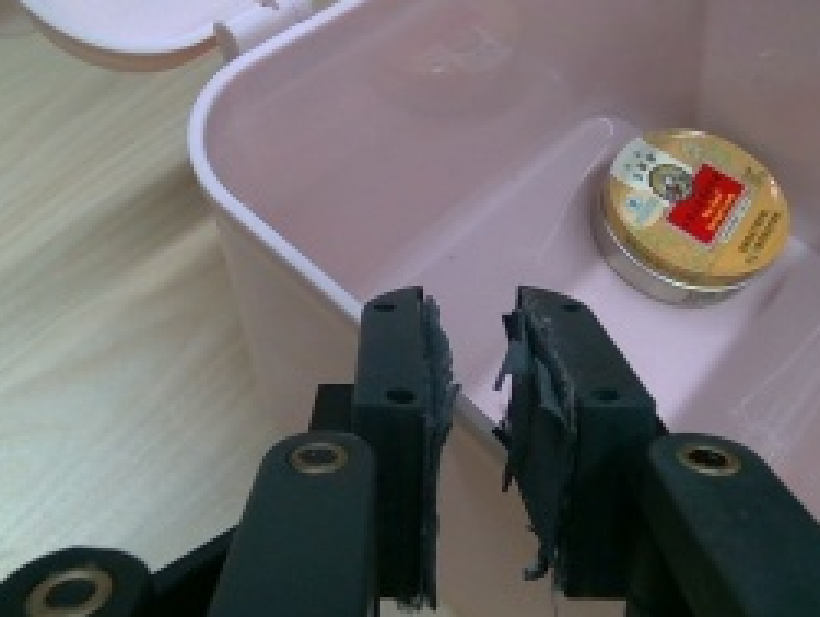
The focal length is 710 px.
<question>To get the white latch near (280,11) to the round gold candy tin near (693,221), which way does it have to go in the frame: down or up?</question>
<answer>Down.</answer>
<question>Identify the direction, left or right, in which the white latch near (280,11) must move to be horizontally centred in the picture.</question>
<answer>Right.</answer>
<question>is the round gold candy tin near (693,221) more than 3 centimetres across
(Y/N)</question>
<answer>Y.</answer>
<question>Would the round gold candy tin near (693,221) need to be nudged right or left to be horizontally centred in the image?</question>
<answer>Left.</answer>
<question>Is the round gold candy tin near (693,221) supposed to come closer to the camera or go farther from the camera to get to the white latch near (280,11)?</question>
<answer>Closer.</answer>
